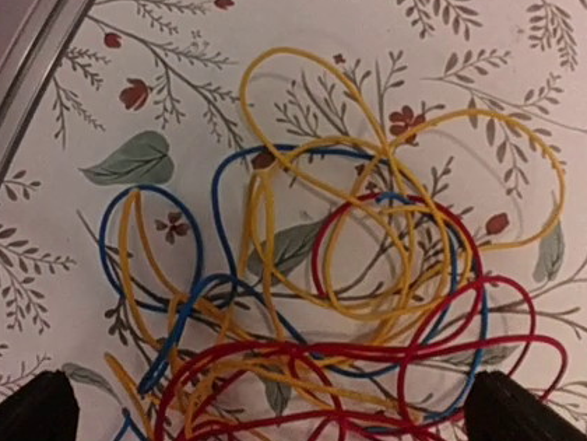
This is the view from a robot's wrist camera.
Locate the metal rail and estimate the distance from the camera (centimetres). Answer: x=10, y=86, 18.3 cm
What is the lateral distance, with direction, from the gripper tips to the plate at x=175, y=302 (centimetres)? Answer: Can't see any plate
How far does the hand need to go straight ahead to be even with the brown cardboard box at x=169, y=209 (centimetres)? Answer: Not in this picture
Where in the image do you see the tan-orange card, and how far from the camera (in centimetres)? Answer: Tan-orange card not found
